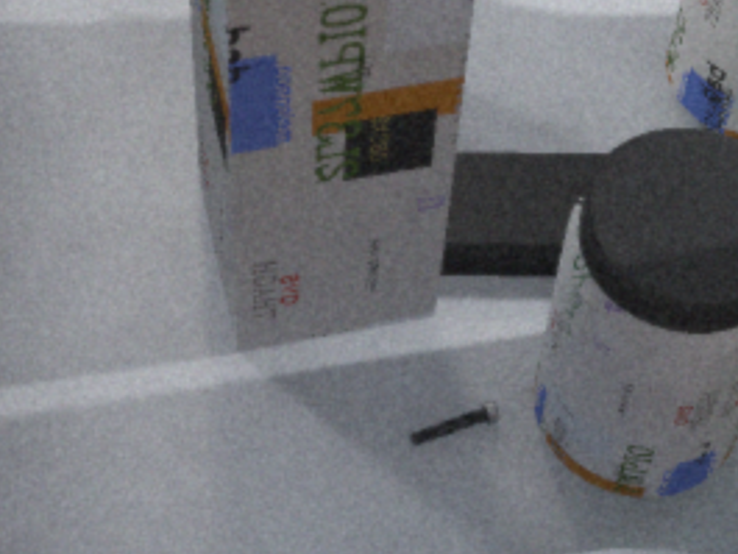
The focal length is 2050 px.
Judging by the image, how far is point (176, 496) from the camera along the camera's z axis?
2.140 feet

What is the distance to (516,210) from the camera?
688 mm

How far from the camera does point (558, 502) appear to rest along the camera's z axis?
656mm

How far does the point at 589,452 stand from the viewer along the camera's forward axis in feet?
2.094

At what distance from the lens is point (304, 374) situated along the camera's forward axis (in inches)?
26.64

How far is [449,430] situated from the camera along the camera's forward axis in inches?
26.07

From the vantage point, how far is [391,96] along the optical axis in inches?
22.65

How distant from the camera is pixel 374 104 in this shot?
0.577 metres
